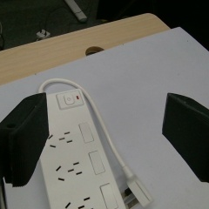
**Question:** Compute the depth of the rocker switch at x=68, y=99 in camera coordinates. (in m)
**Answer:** About 0.288 m

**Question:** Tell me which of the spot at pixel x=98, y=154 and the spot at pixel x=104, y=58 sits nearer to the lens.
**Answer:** The spot at pixel x=98, y=154

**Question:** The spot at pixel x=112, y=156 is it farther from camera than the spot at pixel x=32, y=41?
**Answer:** No

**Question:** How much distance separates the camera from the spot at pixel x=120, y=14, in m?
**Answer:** About 1.364 m

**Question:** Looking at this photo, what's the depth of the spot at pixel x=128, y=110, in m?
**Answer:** About 0.330 m

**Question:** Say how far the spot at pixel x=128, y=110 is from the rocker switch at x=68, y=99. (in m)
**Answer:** About 0.107 m

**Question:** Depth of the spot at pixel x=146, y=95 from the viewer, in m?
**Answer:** About 0.356 m

